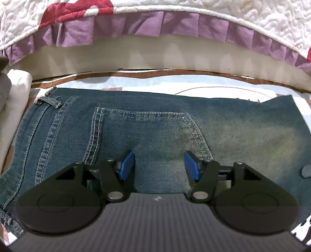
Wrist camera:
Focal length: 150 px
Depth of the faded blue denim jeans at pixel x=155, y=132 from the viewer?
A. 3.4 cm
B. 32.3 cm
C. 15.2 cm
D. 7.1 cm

C.

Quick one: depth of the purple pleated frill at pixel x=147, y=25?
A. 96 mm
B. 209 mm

B.

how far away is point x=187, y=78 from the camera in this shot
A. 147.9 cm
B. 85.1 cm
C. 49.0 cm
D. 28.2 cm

D.

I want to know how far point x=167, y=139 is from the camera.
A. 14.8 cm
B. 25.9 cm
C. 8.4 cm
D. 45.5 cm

A.

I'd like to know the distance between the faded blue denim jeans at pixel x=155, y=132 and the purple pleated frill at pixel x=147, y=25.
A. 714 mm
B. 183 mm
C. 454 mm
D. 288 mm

B.

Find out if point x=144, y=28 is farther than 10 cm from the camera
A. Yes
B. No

A.

